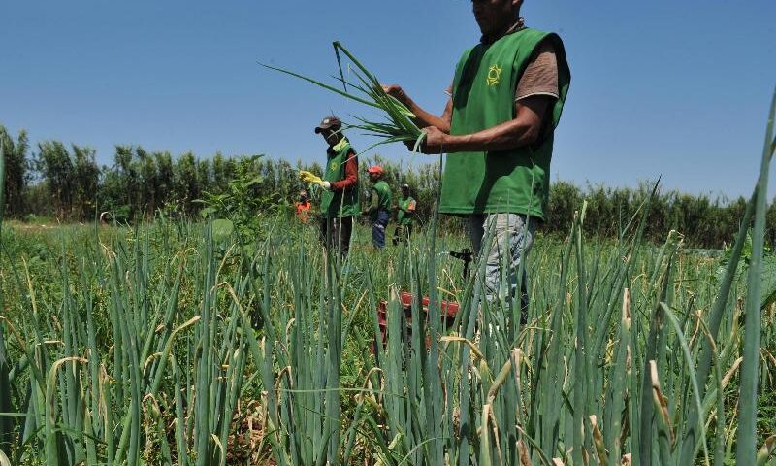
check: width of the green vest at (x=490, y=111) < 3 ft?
yes
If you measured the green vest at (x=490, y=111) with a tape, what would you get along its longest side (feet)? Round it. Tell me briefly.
Looks like 3 ft.
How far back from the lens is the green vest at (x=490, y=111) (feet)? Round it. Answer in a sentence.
That's 12 ft.
